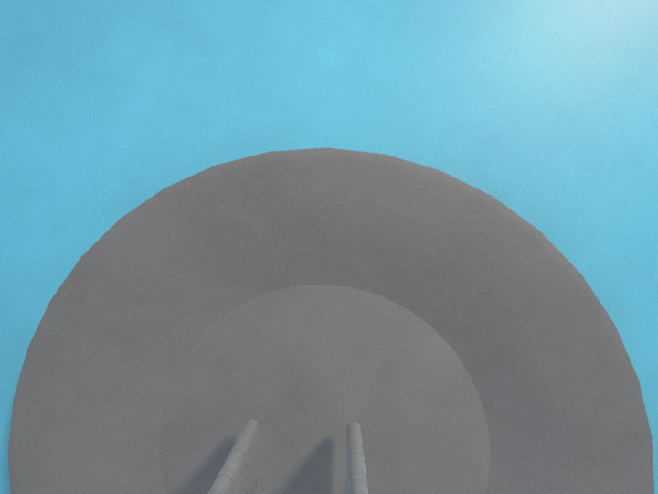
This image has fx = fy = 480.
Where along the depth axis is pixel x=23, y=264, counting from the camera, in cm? Maybe 16.5 cm.
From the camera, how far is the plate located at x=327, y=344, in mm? The plate located at x=327, y=344 sits about 154 mm away.
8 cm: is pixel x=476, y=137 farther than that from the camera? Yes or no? Yes
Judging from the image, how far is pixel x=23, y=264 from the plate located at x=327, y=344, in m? About 0.109 m apart.
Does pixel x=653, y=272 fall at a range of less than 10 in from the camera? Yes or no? Yes
